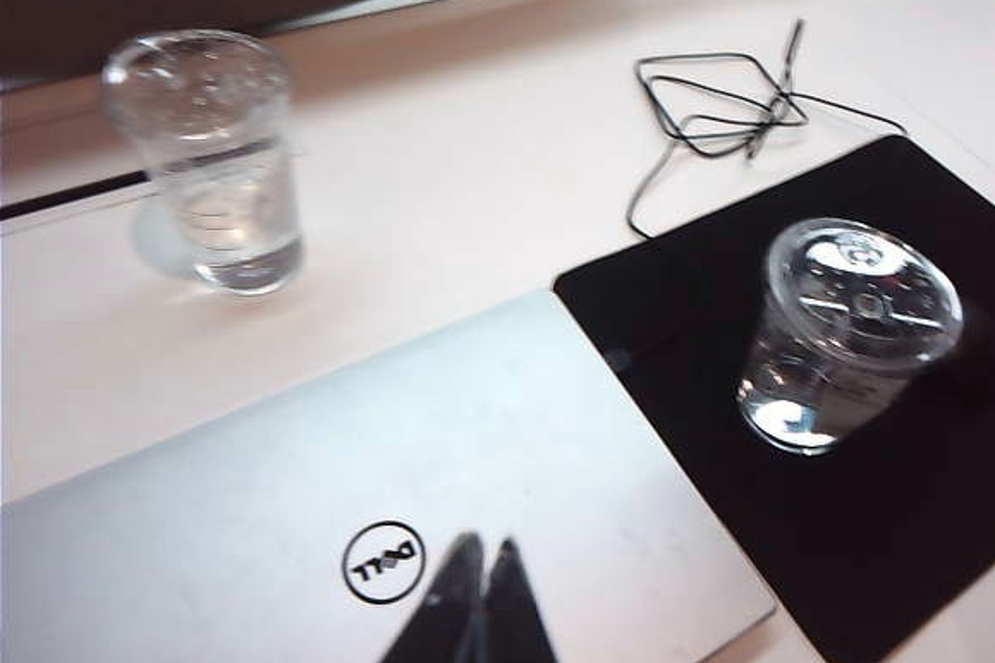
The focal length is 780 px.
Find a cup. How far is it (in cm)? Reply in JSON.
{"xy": [196, 97], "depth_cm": 40.9}
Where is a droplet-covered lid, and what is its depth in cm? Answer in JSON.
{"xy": [856, 294], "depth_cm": 39.3}
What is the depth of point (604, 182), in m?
0.609
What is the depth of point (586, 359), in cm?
47.8
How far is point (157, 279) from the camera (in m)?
0.509
